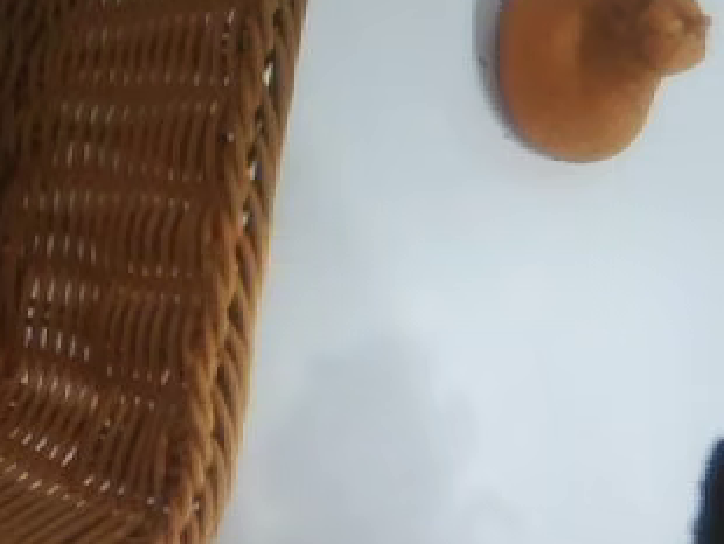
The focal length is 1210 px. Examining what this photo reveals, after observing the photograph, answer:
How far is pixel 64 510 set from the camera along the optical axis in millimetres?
272

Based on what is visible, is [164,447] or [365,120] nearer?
[164,447]

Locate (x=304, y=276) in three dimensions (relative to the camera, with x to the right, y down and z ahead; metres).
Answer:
(-0.020, 0.002, 0.415)

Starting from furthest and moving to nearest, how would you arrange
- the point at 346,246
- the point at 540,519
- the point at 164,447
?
the point at 540,519
the point at 346,246
the point at 164,447

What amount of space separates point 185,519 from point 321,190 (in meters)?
0.180

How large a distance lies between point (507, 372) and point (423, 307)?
5.7cm

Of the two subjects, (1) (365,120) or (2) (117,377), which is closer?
(2) (117,377)

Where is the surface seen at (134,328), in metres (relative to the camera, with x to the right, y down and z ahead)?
(-0.055, 0.014, 0.287)

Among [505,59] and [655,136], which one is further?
[655,136]

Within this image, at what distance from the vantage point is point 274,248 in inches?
15.96

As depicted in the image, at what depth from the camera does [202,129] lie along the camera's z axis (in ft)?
0.935

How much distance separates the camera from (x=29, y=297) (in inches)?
12.19

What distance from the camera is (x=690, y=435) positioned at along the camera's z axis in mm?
590

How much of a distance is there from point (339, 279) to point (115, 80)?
0.468 feet

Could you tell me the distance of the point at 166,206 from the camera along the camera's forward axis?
287 mm

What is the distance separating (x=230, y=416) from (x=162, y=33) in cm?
9.9

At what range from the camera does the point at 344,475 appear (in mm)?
431

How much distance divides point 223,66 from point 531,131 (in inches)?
8.87

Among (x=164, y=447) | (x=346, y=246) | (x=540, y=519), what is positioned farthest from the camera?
(x=540, y=519)

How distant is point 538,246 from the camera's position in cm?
50.5

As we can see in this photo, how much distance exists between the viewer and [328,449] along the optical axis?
0.425 meters

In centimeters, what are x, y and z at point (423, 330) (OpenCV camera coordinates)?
(2.3, 2.2, 45.8)

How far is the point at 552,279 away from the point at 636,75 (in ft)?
0.307
